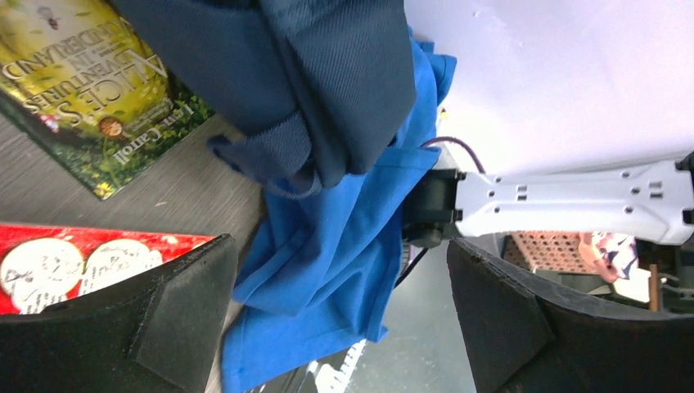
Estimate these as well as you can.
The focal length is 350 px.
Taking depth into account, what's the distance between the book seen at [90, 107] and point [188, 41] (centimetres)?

It's about 21.9 cm.

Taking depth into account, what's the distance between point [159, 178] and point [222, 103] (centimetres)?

It's about 21.2 cm.

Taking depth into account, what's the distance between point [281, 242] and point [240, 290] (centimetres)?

It's about 6.1 cm.

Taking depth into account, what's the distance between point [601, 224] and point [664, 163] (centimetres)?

It's about 7.3 cm.

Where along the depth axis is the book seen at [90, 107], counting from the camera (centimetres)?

That's 28.2 cm.

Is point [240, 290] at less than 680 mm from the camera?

Yep

